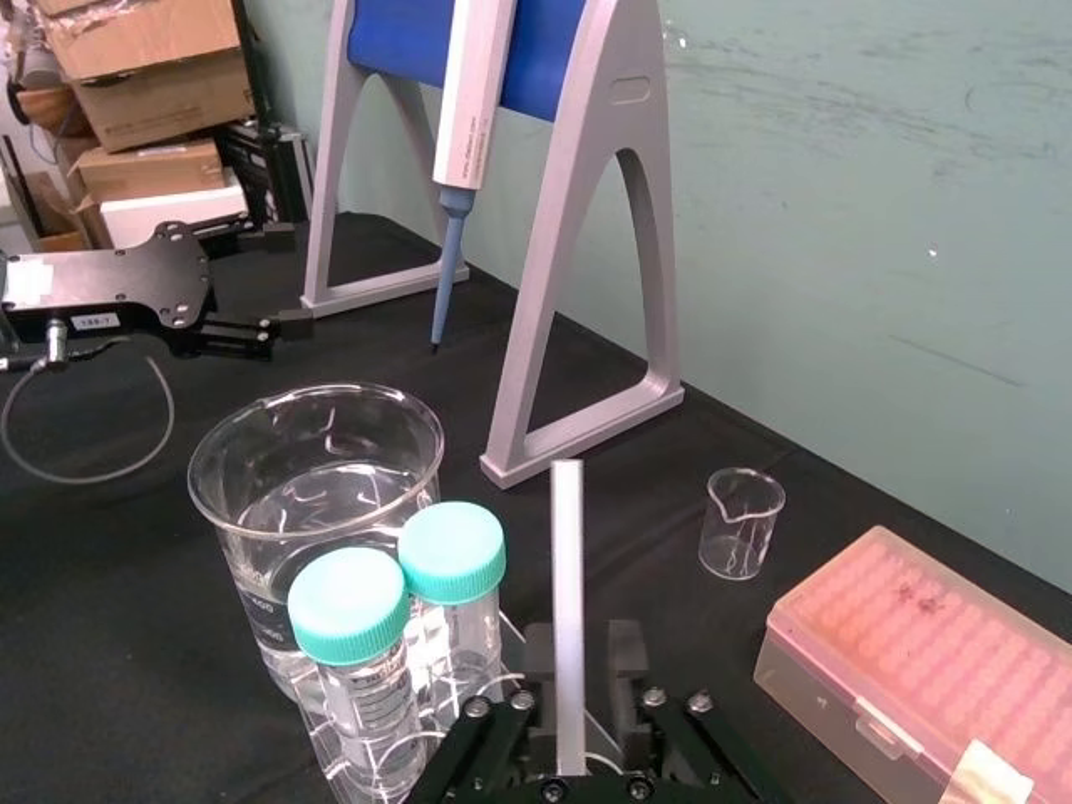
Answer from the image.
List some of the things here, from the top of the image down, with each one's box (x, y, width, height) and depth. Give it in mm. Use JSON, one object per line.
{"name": "gray pipette stand", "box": [303, 0, 380, 487], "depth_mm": 323}
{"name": "brown cardboard box", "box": [44, 0, 196, 80], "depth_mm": 1371}
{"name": "white pipette", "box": [430, 0, 86, 352], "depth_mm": 340}
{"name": "brown cardboard box", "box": [75, 50, 178, 102], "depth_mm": 1499}
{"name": "brown cardboard box", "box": [75, 139, 149, 64], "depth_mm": 1507}
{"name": "white box", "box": [100, 169, 148, 79], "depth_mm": 1465}
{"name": "brown cardboard box", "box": [23, 173, 67, 80], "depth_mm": 2049}
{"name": "small glass beaker", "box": [188, 384, 256, 314], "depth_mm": 289}
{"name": "small glass beaker", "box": [698, 467, 88, 114], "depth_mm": 353}
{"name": "clear vial with teal cap", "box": [399, 501, 107, 228], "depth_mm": 205}
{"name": "pink pipette tip box", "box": [755, 528, 317, 276], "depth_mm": 261}
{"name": "clear vial with teal cap", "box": [288, 548, 139, 254], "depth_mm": 187}

